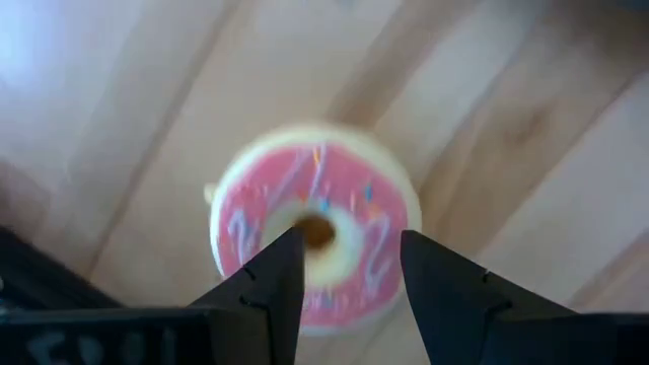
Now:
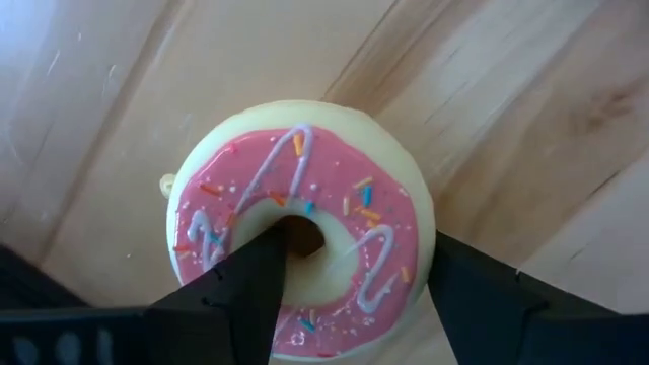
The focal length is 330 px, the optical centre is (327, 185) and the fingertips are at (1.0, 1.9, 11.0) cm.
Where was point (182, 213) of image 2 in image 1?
[223, 214]
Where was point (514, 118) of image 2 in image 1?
[466, 132]
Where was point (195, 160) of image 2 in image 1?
[234, 172]
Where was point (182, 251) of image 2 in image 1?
[222, 244]
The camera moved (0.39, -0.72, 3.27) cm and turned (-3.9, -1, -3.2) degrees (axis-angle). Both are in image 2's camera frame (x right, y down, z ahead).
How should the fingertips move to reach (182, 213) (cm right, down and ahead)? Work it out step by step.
Match in image 1: (223, 214)
Lens distortion: small
Corrected for the turn = (223, 214) rotated by (3.9, 1, 3.2) degrees = (229, 186)
Parallax in x = 229 - 182 = 47 px
Pixels from centre = 229 - 327 = -98 px
Depth = (focal length * move right - pixels from centre * move ahead) / parallax = (330 * 0.39 - (-98) * 3.27) / 47 = (128.7 - (-320.46)) / 47 = 449.16 / 47 = 9.6 cm
Right of the camera = (x - centre x) * depth / focal length = (182 - 327) * 9.6 / 330 = -4.2 cm
Down from the camera = (y - centre y) * depth / focal length = (213 - 185) * 9.6 / 330 = 0.8 cm
From the fingertips = (right, down, depth) - fingertips = (-4.2, 0.8, 9.6) - (1.0, 1.9, 11.0) = (-5.2, -1.1, -1.4) cm
Is that point where the fingertips would close? no
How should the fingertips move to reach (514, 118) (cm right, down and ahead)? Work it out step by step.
Match in image 1: (466, 132)
Lens distortion: small
Corrected for the turn = (466, 132) rotated by (3.9, 1, 3.2) degrees = (478, 116)
Parallax in x = 478 - 514 = -36 px
Pixels from centre = 478 - 327 = 151 px
Depth = (focal length * move right - pixels from centre * move ahead) / parallax = (330 * 0.39 - 151 * 3.27) / (-36) = (128.7 - 493.77) / (-36) = -365.07 / (-36) = 10.1 cm
Right of the camera = (x - centre x) * depth / focal length = (514 - 327) * 10.1 / 330 = 5.7 cm
Down from the camera = (y - centre y) * depth / focal length = (118 - 185) * 10.1 / 330 = -2.1 cm
From the fingertips = (right, down, depth) - fingertips = (5.7, -2.1, 10.1) - (1.0, 1.9, 11.0) = (4.7, -4.0, -0.9) cm
Is that point where the fingertips would close? no
